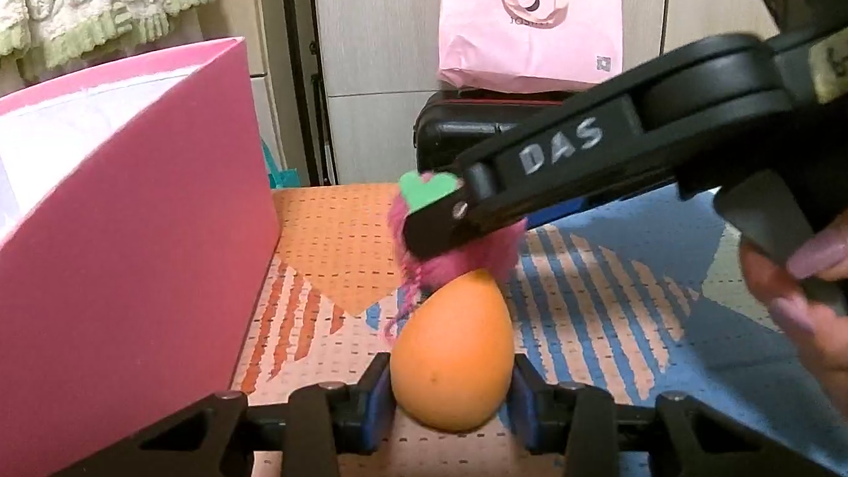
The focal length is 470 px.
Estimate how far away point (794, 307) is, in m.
0.103
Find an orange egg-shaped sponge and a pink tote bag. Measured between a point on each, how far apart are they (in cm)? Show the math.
Orange egg-shaped sponge: pixel (453, 353), depth ≈ 12.1 cm
Pink tote bag: pixel (527, 17), depth ≈ 71.4 cm
Gap across the image ≈ 44.5 cm
Depth gap = 71.4 - 12.1 = 59.3 cm
Straight-line distance = sqrt(gap across the image^2 + depth gap^2) = sqrt(44.5^2 + 59.3^2) = 74.1 cm
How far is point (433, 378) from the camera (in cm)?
12.0
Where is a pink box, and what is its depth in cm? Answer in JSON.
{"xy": [113, 199], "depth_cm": 9.8}
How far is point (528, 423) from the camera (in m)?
0.104
